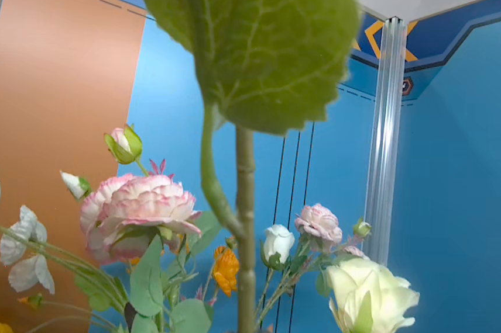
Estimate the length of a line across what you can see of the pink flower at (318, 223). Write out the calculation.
True size: about 7.5 cm
Endpoints: (300, 212), (342, 237)
Size in the image = sqrt((342 - 300)^2 + (237 - 212)^2) = 49 px
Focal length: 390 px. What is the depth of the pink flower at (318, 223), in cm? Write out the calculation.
Distance from the camera = focal length * true size / size in the image = 390 * 7.5 / 49 = 59.7 cm
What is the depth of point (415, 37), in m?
0.941
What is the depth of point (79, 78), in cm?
60.9
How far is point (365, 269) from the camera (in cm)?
33.7
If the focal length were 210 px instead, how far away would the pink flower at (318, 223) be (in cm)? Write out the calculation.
Distance from the camera = focal length * true size / size in the image = 210 * 7.5 / 49 = 32.1 cm
